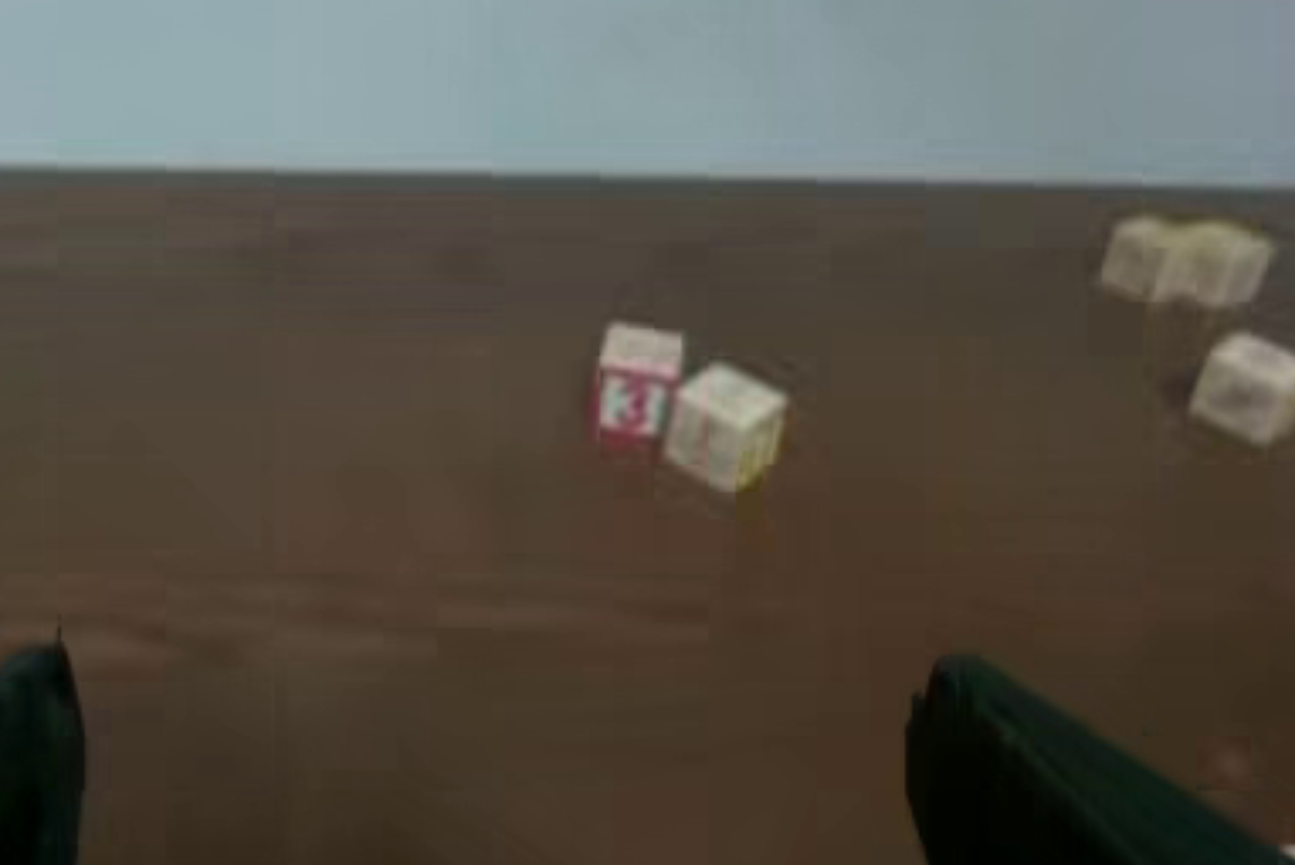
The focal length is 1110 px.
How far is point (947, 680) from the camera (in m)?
0.09
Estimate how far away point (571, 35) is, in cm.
58.5
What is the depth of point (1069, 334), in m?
0.51
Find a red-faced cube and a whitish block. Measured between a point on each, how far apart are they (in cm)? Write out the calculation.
Red-faced cube: pixel (639, 361), depth: about 40.7 cm
Whitish block: pixel (1256, 378), depth: about 42.9 cm
Difference across the image: about 24.6 cm
Depth difference = 42.9 - 40.7 = 2.2 cm
Total distance = sqrt(difference across the image^2 + depth difference^2) = sqrt(24.6^2 + 2.2^2) = 24.7 cm
